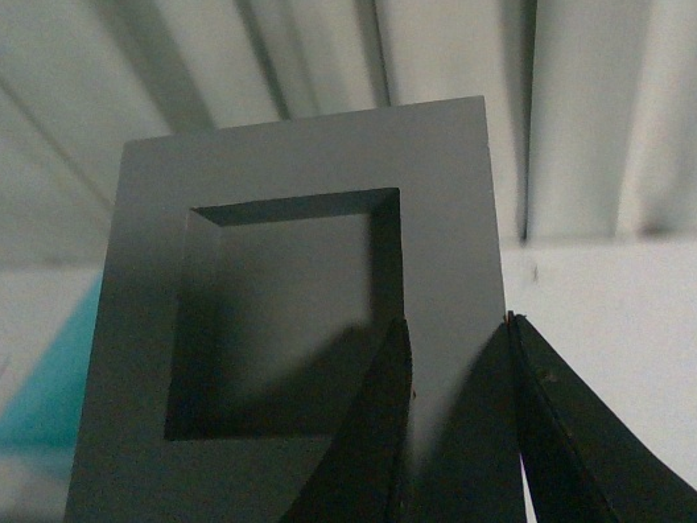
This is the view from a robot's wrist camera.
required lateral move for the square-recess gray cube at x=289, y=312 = left
